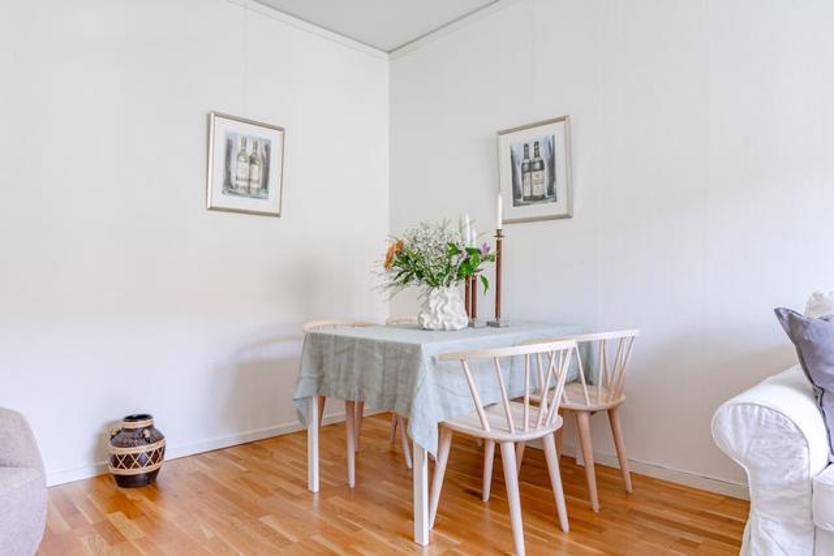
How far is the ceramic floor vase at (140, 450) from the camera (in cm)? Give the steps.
Edge pixels: (137, 413), (137, 487)
Actual size ≈ 34.8 cm
Size in pixels = 487 − 413 = 74 px
Focal length ≈ 550 px
Depth = focal length × actual size / size in pixels = 550 × 34.8 / 74 = 258.6 cm
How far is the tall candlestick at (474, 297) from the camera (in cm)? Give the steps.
Edge pixels: (473, 276), (473, 325)
Actual size ≈ 24.5 cm
Size in pixels = 325 − 276 = 49 px
Depth = focal length × actual size / size in pixels = 550 × 24.5 / 49 = 275.0 cm
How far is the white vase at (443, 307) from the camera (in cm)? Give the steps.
Edge pixels: (417, 317), (468, 317)
Actual size ≈ 23.2 cm
Size in pixels = 468 − 417 = 51 px
Depth = focal length × actual size / size in pixels = 550 × 23.2 / 51 = 250.2 cm
